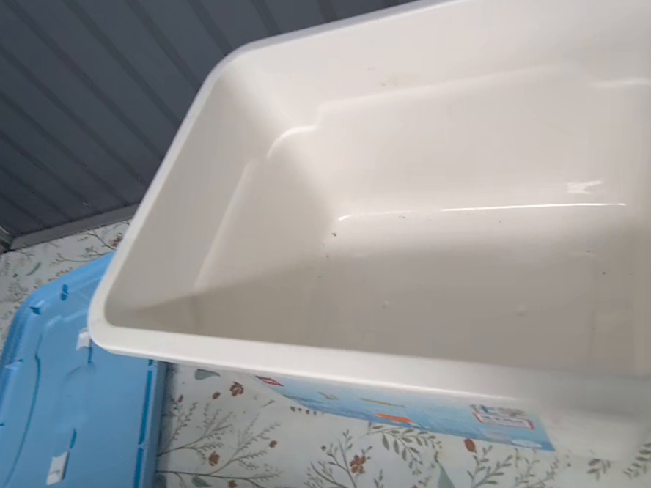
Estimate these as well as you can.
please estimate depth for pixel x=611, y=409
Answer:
around 14.5 centimeters
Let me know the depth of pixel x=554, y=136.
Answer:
around 34.1 centimeters
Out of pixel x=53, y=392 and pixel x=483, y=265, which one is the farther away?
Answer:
pixel x=53, y=392
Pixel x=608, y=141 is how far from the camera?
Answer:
around 32.6 centimeters
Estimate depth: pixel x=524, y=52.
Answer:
around 30.7 centimeters
